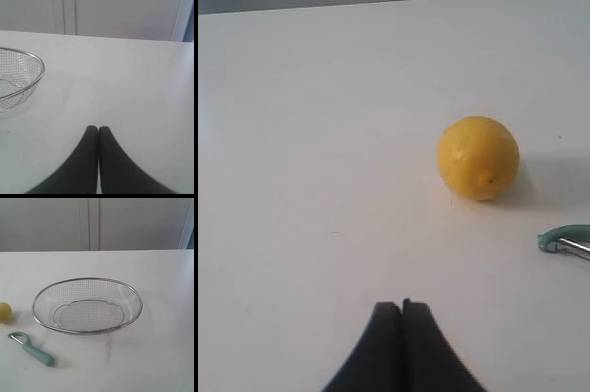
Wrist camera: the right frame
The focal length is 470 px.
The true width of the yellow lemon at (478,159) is 5.2 cm.
